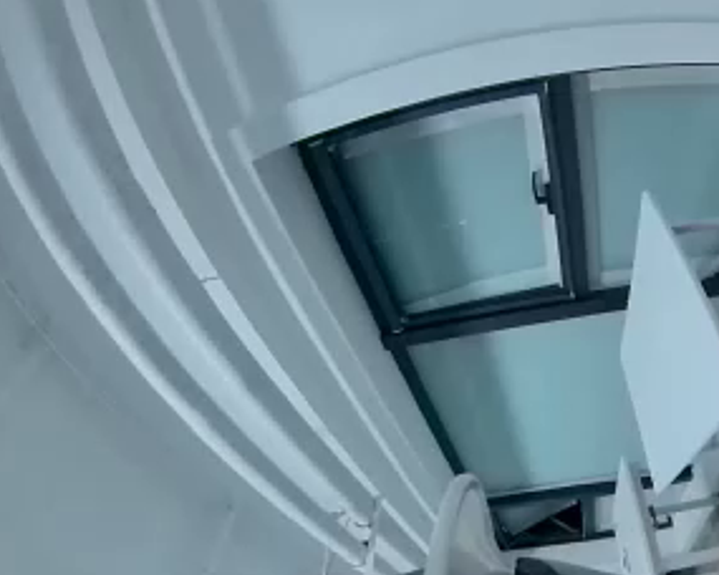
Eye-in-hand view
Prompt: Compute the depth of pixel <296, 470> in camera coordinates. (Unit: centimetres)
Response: About 143cm

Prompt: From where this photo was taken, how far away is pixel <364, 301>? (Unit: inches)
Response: About 66in

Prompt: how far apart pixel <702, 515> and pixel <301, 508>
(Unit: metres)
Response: About 2.63m

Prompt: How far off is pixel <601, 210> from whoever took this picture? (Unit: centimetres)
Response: About 125cm

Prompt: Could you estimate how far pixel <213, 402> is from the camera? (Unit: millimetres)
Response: About 1108mm

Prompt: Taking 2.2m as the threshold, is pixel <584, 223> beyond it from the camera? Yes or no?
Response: No

